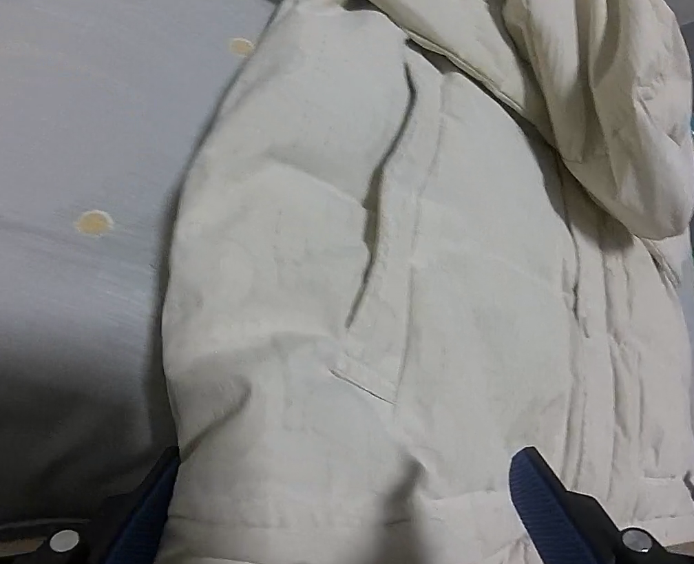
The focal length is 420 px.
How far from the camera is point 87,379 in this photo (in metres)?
0.116

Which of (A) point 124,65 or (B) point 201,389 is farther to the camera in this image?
(A) point 124,65

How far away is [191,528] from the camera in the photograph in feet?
0.273

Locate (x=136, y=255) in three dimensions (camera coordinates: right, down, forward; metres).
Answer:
(-0.072, -0.011, 0.133)

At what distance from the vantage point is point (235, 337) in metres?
0.112

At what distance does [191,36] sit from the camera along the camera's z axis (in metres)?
0.158

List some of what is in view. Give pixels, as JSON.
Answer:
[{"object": "large cream padded jacket", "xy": [411, 276]}]

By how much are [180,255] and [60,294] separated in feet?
0.150

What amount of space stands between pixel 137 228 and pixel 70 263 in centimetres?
2.7

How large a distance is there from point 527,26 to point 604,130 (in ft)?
0.280

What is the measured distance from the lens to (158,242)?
137 mm

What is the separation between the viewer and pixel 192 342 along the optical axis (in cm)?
11.0

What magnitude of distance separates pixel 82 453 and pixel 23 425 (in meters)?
0.023

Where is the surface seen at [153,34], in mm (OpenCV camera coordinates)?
(-84, -112, 149)

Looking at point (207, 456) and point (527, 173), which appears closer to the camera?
point (207, 456)

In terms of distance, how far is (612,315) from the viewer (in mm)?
265

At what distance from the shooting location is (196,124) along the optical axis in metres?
0.153

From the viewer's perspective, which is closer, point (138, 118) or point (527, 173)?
point (138, 118)
